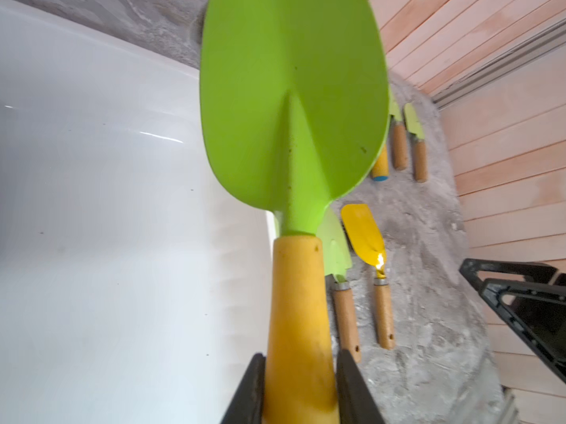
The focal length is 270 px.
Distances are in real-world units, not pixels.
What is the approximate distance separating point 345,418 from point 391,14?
0.563m

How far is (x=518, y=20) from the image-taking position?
495 millimetres

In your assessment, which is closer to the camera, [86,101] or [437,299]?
[86,101]

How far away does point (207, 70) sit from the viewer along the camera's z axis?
0.338 feet

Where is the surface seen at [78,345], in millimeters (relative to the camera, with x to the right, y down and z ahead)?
(-129, 80, 181)

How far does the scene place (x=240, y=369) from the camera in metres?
0.236

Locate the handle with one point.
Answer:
(298, 299)

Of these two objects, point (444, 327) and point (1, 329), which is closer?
point (1, 329)

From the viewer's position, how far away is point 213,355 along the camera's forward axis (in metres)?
0.225

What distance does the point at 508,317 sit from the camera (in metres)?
0.203

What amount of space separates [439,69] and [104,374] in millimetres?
775

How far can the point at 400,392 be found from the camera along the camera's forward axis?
363 millimetres

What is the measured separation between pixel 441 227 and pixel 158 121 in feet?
1.825

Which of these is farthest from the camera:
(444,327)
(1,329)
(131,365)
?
(444,327)

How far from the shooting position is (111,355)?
0.189 m

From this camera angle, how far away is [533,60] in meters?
0.563

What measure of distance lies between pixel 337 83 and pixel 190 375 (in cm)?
22.0

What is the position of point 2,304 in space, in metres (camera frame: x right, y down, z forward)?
(-0.160, 0.050, 0.167)
